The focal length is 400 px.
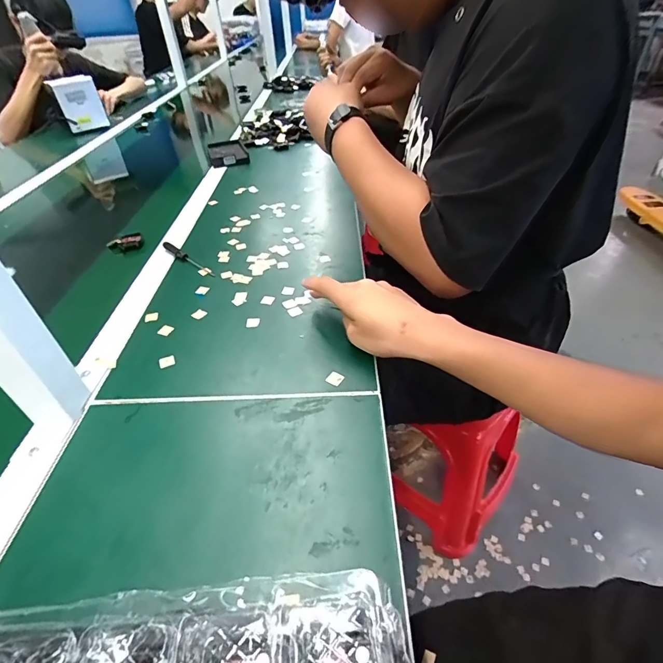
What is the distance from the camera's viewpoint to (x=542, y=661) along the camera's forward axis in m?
0.361

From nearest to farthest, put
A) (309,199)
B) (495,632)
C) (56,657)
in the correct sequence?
(56,657) < (495,632) < (309,199)

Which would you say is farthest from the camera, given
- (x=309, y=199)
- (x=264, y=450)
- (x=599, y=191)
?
(x=309, y=199)

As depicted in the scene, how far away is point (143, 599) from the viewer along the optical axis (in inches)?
9.22

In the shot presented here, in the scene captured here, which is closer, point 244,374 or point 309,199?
point 244,374

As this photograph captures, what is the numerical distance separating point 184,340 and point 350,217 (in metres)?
0.373

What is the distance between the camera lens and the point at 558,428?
0.391m

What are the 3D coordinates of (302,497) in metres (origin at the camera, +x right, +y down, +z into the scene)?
(-0.024, 0.136, 0.324)

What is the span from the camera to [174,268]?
1.975ft

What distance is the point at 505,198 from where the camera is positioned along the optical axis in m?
0.387

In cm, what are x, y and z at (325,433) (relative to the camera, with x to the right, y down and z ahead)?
(-0.6, 9.5, 36.8)

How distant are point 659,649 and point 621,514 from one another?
820mm

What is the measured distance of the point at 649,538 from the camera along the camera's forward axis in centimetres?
94.1

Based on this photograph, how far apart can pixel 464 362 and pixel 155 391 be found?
1.051 feet

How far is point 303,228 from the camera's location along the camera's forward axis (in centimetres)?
68.9

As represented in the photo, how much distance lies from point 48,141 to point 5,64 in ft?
1.089

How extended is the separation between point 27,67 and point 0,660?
166.4 cm

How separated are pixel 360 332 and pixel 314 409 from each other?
9.1cm

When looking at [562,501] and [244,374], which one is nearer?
[244,374]

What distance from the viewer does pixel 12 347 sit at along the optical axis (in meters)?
0.324

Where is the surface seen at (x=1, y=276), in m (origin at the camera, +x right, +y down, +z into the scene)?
(-0.260, -0.044, 0.312)

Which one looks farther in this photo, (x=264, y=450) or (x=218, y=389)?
(x=218, y=389)

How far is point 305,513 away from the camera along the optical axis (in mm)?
314
